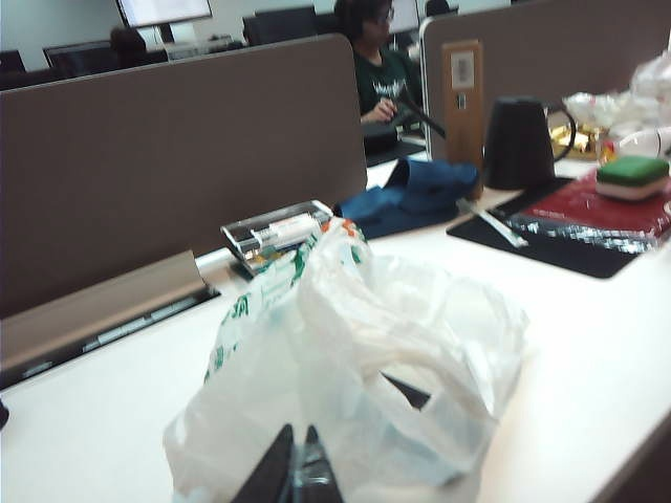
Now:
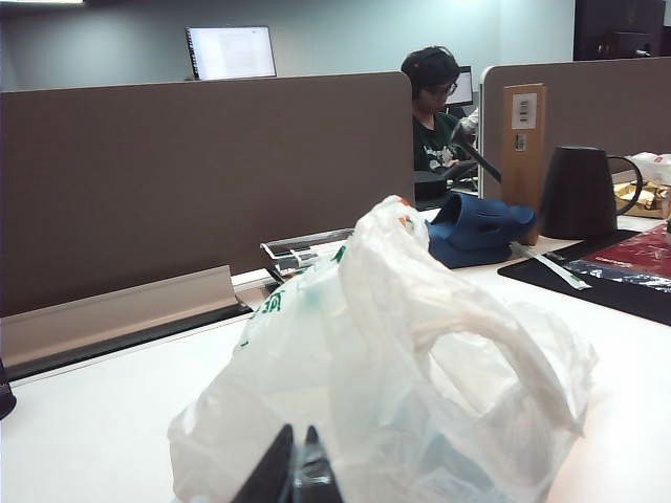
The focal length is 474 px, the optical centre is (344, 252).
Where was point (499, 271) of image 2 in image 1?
[447, 231]
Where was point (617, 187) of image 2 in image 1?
[554, 131]
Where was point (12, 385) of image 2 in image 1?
[1, 395]
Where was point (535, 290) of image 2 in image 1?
[479, 249]
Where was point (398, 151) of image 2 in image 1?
[346, 117]
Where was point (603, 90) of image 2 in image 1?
[540, 34]
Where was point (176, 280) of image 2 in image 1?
[142, 271]
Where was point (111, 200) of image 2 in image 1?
[65, 202]
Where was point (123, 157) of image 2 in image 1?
[70, 158]
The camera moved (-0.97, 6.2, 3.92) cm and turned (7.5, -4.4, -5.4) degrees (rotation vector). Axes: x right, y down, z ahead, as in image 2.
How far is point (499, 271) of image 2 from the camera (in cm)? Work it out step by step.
In image 1: (447, 231)
Lens distortion: small
Without the rotation = (447, 231) rotated by (-7.5, 4.4, 5.4) degrees = (485, 305)
Parallax in y = 305 - 271 = 34 px
Pixels from centre = 305 - 252 = 53 px
Depth = (focal length × move down - pixels from centre × move ahead) / parallax = (474 × 6.2 - 53 × 3.92) / 34 = (2938.8 - 207.76) / 34 = 2731.04 / 34 = 80.3 cm
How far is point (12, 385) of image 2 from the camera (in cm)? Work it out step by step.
In image 1: (1, 395)
Lens distortion: small
Without the rotation = (1, 395) rotated by (-7.5, 4.4, 5.4) degrees = (26, 424)
Parallax in y = 424 - 385 = 39 px
Pixels from centre = 424 - 252 = 172 px
Depth = (focal length × move down - pixels from centre × move ahead) / parallax = (474 × 6.2 - 172 × 3.92) / 39 = (2938.8 - 674.24) / 39 = 2264.56 / 39 = 58.1 cm
